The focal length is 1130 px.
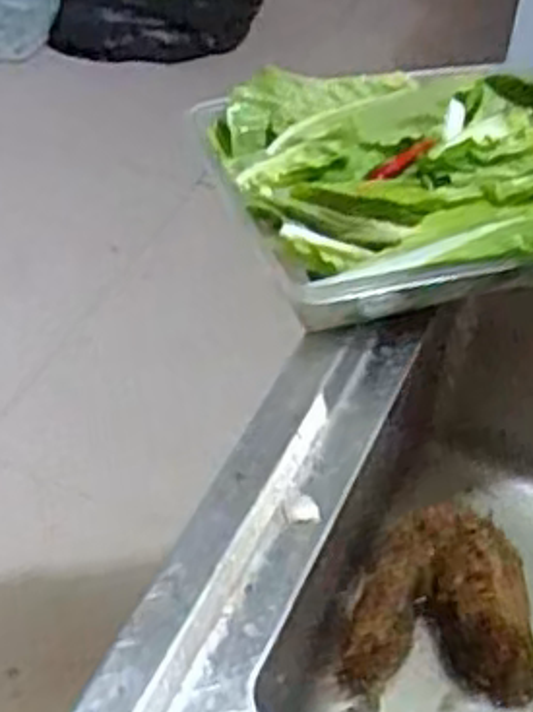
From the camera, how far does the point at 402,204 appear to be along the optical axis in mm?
684

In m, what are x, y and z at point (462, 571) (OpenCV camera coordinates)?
(0.132, 0.145, 0.753)

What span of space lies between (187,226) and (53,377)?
1.365ft

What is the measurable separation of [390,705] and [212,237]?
52.54 inches

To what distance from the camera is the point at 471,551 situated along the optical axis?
75.6 centimetres

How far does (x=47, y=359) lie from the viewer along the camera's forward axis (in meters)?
1.758

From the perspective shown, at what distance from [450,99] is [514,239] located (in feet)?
0.390

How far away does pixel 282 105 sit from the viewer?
2.585 feet

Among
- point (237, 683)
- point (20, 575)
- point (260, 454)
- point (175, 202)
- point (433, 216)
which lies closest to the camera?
point (237, 683)

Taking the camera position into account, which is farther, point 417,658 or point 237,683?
point 417,658

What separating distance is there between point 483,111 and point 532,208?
3.55 inches

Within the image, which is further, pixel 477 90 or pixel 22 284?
pixel 22 284

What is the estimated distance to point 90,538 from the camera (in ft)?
4.909

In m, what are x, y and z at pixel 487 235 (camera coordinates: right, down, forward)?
(0.129, -0.069, 0.666)

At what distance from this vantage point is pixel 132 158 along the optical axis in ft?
7.080

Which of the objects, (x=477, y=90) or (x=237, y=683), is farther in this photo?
(x=477, y=90)

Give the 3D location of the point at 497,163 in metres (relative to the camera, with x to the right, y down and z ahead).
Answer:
(0.141, -0.117, 0.705)

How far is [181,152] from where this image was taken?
84.38 inches

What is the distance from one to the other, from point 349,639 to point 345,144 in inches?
12.28

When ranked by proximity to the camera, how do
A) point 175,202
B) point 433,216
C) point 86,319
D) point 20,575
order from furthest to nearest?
1. point 175,202
2. point 86,319
3. point 20,575
4. point 433,216

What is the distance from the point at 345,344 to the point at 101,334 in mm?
1147

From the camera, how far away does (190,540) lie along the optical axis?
1.859 feet

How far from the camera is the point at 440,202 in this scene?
682 millimetres
